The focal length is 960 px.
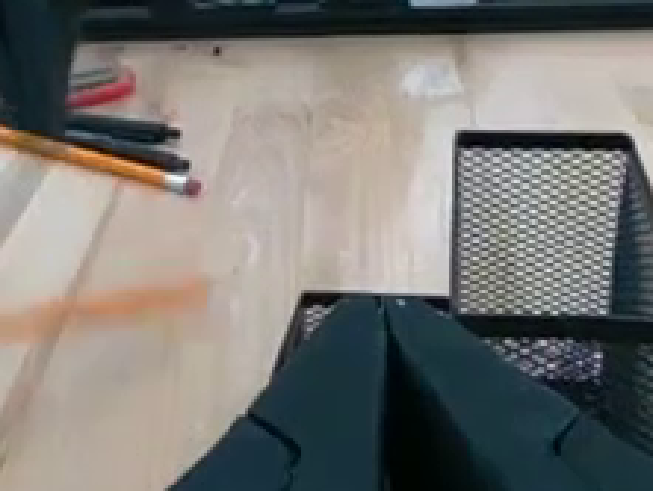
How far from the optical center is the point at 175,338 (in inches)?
14.85

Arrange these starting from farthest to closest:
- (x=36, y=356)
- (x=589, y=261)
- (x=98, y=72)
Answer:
(x=98, y=72) > (x=36, y=356) > (x=589, y=261)

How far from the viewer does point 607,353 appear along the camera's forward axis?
0.725ft

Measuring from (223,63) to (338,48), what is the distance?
0.279 feet

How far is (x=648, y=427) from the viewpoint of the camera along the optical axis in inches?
8.84

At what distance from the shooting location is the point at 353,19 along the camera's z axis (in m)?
0.69

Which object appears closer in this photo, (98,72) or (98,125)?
(98,125)

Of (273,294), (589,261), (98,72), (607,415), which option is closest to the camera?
(607,415)

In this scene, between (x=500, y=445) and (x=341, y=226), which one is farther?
(x=341, y=226)

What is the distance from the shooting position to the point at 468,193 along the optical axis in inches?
11.80

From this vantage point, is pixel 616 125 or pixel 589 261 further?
pixel 616 125

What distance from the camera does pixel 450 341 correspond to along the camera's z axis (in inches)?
3.55

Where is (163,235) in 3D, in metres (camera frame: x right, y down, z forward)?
(-0.078, -0.005, 0.448)

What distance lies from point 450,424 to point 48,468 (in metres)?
0.27

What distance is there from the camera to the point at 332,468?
0.220 ft

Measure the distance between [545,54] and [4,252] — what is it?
1.290 ft

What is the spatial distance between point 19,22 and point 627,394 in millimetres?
179

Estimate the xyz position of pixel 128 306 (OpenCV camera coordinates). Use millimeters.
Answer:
(-83, 25, 398)

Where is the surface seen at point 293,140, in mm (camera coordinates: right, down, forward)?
(-19, -60, 539)

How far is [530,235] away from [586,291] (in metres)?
0.03

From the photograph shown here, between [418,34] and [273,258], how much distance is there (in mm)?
323

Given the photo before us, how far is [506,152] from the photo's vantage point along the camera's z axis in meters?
0.29

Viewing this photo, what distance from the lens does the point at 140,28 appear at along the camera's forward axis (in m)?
0.69
